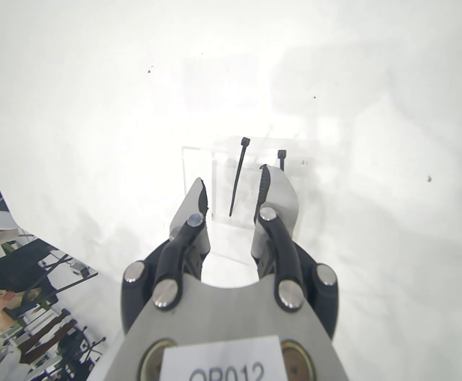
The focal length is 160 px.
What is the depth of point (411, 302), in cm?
13.3
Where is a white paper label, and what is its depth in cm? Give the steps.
Location: (255, 359)
Endpoints: (163, 358), (282, 358)
Size in pixels = 282 − 163 = 119 px
Actual size ≈ 3.5 cm
Depth = focal length × actual size / size in pixels = 160 × 3.5 / 119 = 4.7 cm
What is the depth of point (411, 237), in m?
0.120
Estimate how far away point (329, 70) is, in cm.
10.9
